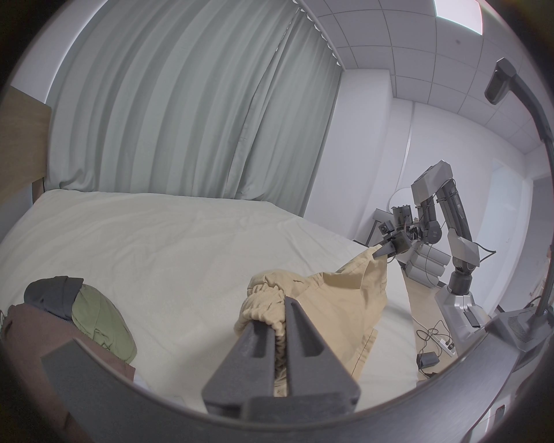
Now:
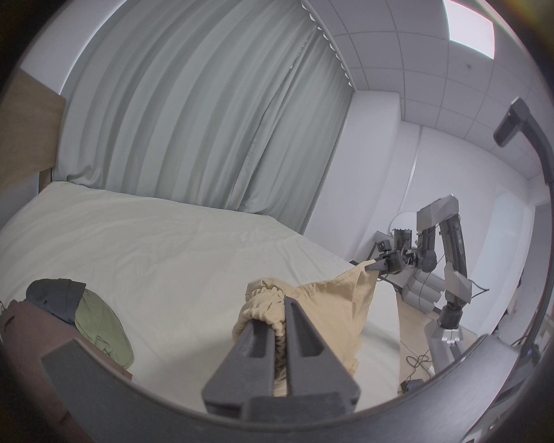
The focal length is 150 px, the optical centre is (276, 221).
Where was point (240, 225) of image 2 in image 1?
[239, 212]
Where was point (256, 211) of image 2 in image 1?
[254, 197]
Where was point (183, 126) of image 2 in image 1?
[171, 117]
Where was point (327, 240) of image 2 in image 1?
[327, 221]
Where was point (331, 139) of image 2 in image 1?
[322, 120]
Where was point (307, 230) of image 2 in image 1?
[307, 212]
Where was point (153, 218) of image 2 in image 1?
[149, 211]
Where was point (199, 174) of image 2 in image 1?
[192, 165]
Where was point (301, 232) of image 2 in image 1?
[301, 214]
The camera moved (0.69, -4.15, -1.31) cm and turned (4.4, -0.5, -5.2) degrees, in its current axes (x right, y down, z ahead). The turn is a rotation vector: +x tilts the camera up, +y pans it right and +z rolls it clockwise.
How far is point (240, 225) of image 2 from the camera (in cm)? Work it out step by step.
Match in image 1: (239, 212)
Lens distortion: small
With the camera's turn undone = (239, 212) rotated by (-4.4, 0.5, 5.2) degrees = (241, 220)
Disparity in y = 220 − 225 = -5 px, too small to triangulate
Estimated depth ≈ 102.3 cm
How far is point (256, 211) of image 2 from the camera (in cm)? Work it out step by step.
Match in image 1: (254, 197)
Lens distortion: small
With the camera's turn undone = (254, 197) rotated by (-4.4, 0.5, 5.2) degrees = (257, 207)
Disparity in y = 207 − 211 = -4 px, too small to triangulate
Estimated depth ≈ 157.0 cm
